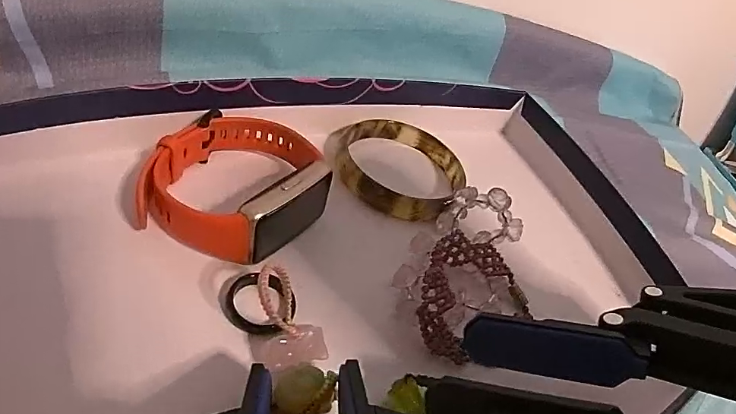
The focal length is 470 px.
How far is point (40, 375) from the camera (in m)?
0.118
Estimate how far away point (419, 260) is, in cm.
16.3
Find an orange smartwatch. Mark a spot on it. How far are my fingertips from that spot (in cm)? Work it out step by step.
Where the fingertips would meet: at (302, 379), depth ~ 13.1 cm
Orange smartwatch: at (246, 235), depth ~ 14.7 cm
Ahead = object depth - fingertip depth = 14.7 - 13.1 = 1.6 cm
Right of the fingertips ~ -1.8 cm
Down from the fingertips ~ -4.2 cm
Distance = sqrt(ahead**2 + right**2 + down**2) = sqrt(1.6**2 + (-1.8)**2 + (-4.2)**2) = 4.8 cm
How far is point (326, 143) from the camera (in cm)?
20.7
